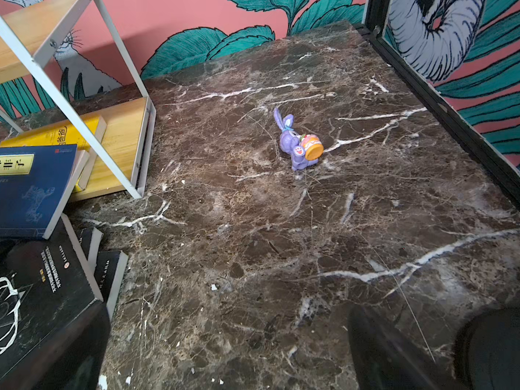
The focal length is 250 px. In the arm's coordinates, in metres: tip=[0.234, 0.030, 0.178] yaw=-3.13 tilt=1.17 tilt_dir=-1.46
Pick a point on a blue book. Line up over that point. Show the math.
Blue book: pixel (18, 188)
Going straight down, the gripper lands at: (271, 365)
Gap right in the picture ≈ -0.332 m
Gap up in the picture ≈ 0.192 m
Picture right, in the arm's axes = (cos(yaw), sin(yaw)) = (cos(-3.13), sin(-3.13)) = (-1.000, -0.012)
Picture up, in the arm's axes = (-sin(yaw), cos(yaw)) = (0.012, -1.000)
Move = gap right × picture right + gap up × picture up = -0.332 × (-1.000, -0.012) + 0.192 × (0.012, -1.000) = (0.334, -0.188) m
New position = tip + move = (0.234, 0.030) + (0.334, -0.188) = (0.568, -0.158) m
Distance to move = √(0.334² + (-0.188)²) = 0.383 m
Lined up before moving (within 0.02 m)? 0.383 ≥ 0.02, so no
